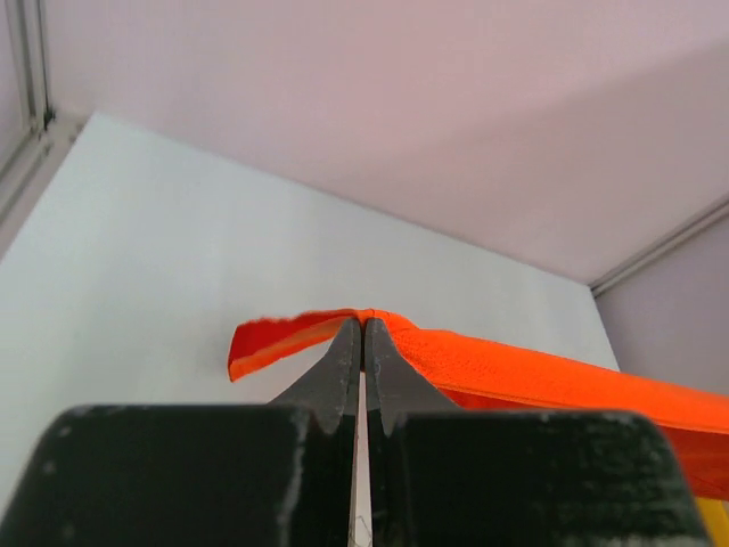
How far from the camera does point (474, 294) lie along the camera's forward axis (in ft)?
2.828

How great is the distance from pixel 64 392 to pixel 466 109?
0.653 m

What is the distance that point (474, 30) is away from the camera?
23.73 inches

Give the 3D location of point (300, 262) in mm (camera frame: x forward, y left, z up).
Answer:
(714, 105, 10)

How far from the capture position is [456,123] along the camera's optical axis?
2.359 ft

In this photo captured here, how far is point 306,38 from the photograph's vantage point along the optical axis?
23.99 inches

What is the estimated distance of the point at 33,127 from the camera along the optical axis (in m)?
0.657

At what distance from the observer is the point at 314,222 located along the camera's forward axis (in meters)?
0.778

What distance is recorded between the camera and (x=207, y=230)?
67.0cm

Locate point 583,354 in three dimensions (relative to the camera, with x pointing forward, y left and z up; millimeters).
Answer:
(912, -449, -178)

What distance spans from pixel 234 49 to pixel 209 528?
0.696 m

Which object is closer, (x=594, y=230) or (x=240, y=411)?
(x=240, y=411)

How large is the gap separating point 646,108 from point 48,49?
2.911 feet

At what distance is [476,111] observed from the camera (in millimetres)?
700

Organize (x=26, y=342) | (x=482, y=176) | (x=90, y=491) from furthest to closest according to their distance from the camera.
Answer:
(x=482, y=176), (x=26, y=342), (x=90, y=491)

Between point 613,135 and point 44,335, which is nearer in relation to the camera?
point 44,335

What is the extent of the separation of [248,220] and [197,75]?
0.221 m
